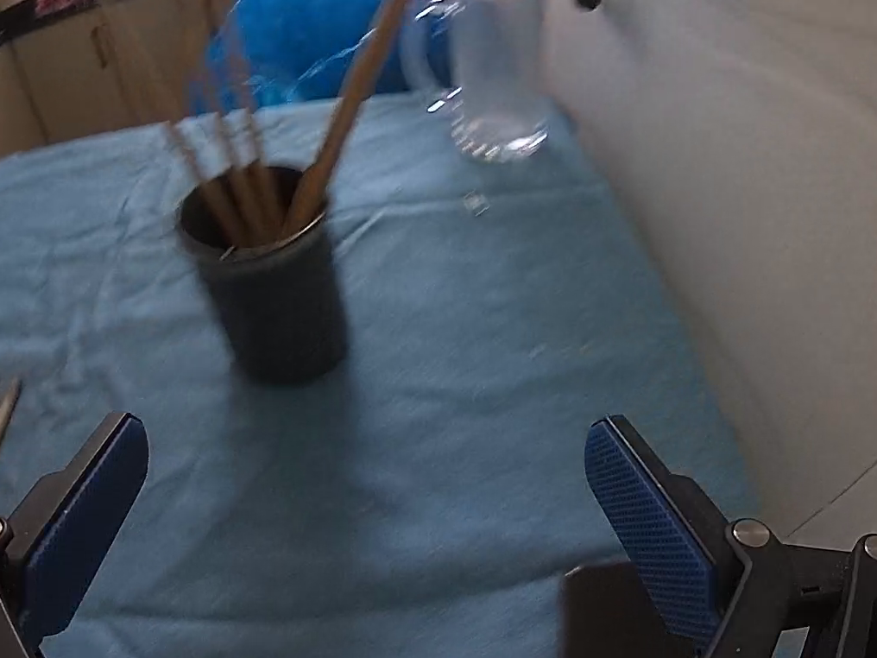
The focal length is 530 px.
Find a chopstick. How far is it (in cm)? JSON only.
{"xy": [363, 73], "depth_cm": 22.4}
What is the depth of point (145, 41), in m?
1.376
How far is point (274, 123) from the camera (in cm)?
53.9
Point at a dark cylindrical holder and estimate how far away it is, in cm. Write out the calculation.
Location: (277, 300)
Edge pixels: (207, 292), (335, 270)
Span in pixels = √((335 − 207)² + (292 − 270)²) = 130 px
Physical span ≈ 6.5 cm
Distance from the camera = focal length × physical span / span in pixels = 530 × 6.5 / 130 = 26.5 cm
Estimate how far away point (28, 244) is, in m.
0.432
